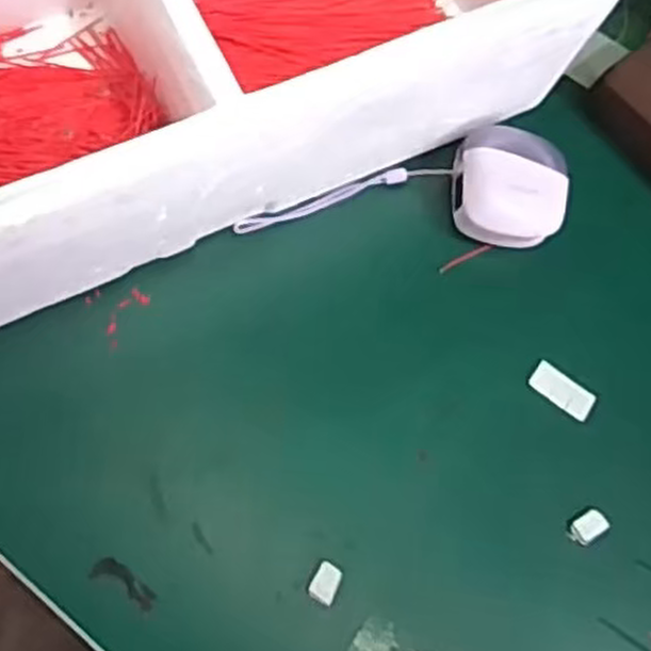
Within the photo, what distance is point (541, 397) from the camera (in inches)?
16.86

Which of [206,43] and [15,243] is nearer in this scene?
[15,243]

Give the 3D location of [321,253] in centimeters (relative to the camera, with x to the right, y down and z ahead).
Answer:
(-0.4, -4.0, 43.3)

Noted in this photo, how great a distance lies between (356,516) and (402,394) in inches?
2.47

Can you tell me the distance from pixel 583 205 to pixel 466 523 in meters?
0.185

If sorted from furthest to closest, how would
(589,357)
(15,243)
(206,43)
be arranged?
(589,357), (206,43), (15,243)

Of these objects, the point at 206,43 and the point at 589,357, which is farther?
the point at 589,357

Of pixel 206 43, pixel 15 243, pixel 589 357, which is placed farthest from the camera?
pixel 589 357

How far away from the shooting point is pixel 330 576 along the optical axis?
0.382 m

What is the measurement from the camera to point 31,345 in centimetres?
39.1

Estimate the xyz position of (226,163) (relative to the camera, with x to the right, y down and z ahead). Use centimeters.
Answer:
(-4.3, -7.0, 33.9)

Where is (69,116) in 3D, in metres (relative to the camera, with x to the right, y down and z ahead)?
(-0.128, -0.105, 0.388)

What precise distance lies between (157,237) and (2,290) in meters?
0.073

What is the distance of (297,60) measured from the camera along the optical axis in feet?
1.359

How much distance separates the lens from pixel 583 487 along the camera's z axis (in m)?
0.420

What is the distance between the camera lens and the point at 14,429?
38.3 centimetres

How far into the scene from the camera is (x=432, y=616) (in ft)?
1.271

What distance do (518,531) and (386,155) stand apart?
19.0 centimetres

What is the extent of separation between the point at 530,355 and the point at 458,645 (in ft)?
0.465

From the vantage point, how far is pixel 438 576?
39.3 centimetres

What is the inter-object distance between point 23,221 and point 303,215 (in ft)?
0.567

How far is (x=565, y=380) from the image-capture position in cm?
43.3
